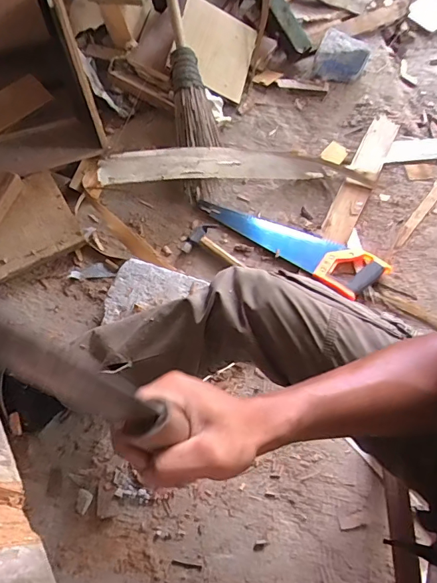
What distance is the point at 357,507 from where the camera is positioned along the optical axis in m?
0.748

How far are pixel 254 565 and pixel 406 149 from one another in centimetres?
95.7

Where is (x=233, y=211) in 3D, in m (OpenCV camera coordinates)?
(0.034, -0.183, 0.988)

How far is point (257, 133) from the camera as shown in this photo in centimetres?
109.1

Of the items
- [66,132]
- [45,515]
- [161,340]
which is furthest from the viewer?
[66,132]

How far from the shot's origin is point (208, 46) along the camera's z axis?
1.081 metres

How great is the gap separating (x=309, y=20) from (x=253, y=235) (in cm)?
70.7

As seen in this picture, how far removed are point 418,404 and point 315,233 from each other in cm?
61.3

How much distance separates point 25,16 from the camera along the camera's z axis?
1018 mm

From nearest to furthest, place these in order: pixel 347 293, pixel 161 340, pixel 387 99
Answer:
pixel 161 340 < pixel 347 293 < pixel 387 99

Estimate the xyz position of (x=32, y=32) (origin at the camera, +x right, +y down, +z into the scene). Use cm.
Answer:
(-45.3, -62.9, 105.3)

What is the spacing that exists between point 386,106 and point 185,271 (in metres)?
0.695

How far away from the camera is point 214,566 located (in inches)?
27.89

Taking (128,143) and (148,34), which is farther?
(148,34)

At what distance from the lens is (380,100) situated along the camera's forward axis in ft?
3.695

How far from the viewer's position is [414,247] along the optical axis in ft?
3.163

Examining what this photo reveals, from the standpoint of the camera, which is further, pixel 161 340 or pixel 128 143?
pixel 128 143

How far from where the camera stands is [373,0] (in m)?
1.306

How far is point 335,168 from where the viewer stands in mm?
1020

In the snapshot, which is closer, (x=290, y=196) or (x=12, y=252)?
(x=12, y=252)

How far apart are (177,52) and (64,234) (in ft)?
1.572

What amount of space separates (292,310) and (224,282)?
103 millimetres

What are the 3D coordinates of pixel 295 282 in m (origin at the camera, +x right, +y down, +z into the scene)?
(0.104, -0.012, 0.581)
